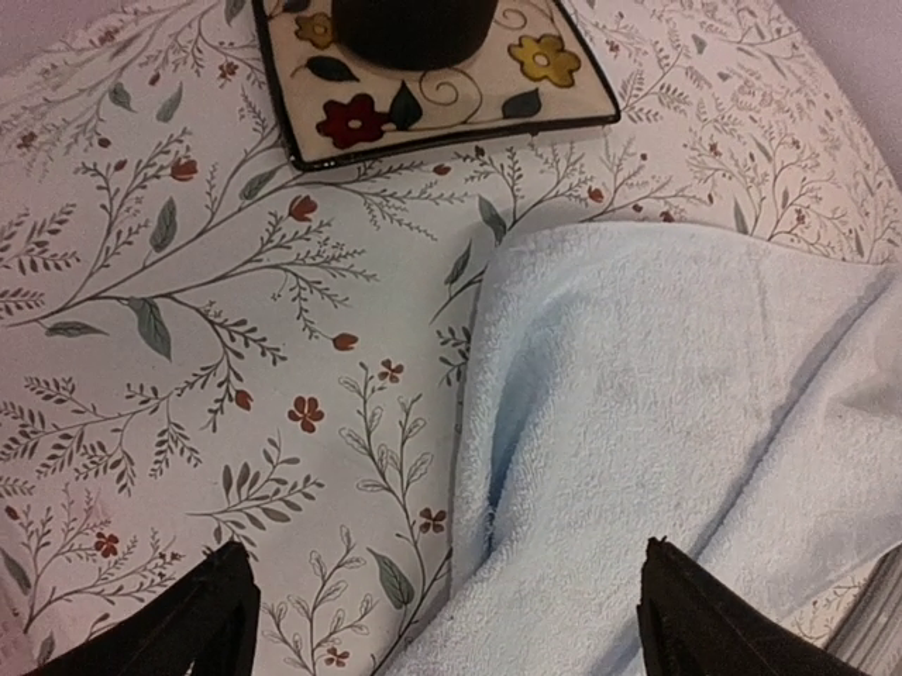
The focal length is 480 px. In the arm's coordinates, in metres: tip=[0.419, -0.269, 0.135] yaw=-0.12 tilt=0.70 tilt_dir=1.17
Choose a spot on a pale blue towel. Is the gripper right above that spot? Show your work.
Pale blue towel: pixel (687, 383)
Going straight down, the gripper lands at: (385, 499)
Error right in the picture ≈ 0.179 m
Error up in the picture ≈ 0.058 m
Picture right, in the arm's axes = (cos(yaw), sin(yaw)) = (cos(-0.12), sin(-0.12)) = (0.993, -0.120)
Picture up, in the arm's axes = (-sin(yaw), cos(yaw)) = (0.120, 0.993)
Move = error right × picture right + error up × picture up = 0.179 × (0.993, -0.120) + 0.058 × (0.120, 0.993) = (0.185, 0.036) m
Goal = tip + move = (0.419, -0.269) + (0.185, 0.036) = (0.604, -0.233) m
Distance to move = √(0.185² + 0.036²) = 0.188 m
Lined up (within 0.02 m)? 0.188 ≥ 0.02, so no
